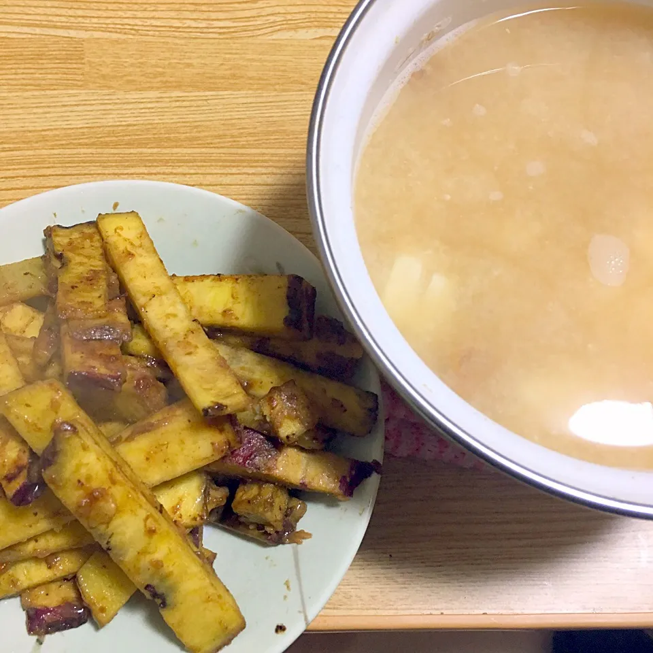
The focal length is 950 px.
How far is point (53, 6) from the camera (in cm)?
42.3
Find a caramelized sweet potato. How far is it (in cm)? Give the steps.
Location: (169, 318)
Opposite edges: (107, 214), (226, 412)
Size in pixels = √((226 − 107)² + (412 − 214)²) = 231 px
Real size ≈ 8.2 cm
Distance from the camera = focal length × real size / size in pixels = 950 × 8.2 / 231 = 33.7 cm
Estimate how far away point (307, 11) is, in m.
0.43
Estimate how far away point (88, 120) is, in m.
0.41
